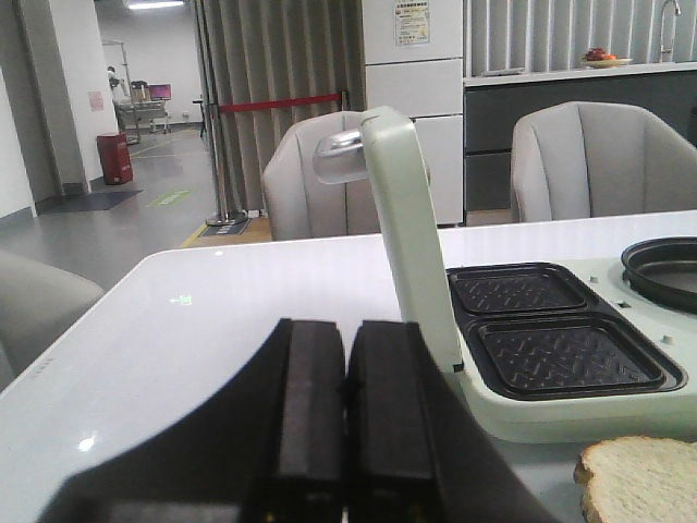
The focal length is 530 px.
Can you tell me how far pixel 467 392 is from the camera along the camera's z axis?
0.385 metres

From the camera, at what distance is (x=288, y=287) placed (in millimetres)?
747

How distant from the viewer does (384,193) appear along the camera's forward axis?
0.313 m

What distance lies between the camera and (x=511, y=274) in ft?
1.940

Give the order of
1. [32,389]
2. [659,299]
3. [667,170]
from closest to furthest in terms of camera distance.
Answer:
1. [659,299]
2. [32,389]
3. [667,170]

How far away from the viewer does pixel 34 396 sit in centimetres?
52.5

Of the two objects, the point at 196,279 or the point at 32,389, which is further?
the point at 196,279

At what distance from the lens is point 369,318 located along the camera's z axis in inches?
24.93

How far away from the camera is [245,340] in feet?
1.975

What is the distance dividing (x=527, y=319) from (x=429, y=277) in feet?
0.644

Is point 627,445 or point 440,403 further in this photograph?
point 627,445

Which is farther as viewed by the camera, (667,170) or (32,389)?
(667,170)

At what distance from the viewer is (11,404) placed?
0.513 meters

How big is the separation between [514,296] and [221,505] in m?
0.503

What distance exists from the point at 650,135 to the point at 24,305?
54.87 inches

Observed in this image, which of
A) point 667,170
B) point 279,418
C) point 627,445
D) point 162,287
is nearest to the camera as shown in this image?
point 279,418

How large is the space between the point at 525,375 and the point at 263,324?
13.25 inches

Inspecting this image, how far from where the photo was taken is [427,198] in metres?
0.309

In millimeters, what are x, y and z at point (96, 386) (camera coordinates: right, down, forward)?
(-251, 148, 534)

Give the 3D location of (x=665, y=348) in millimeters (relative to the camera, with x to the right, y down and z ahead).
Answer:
(241, 84, 410)

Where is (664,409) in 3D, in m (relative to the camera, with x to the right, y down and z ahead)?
(0.209, 0.114, 0.357)

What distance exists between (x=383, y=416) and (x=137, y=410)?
0.470 meters

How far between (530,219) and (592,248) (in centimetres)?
49.9
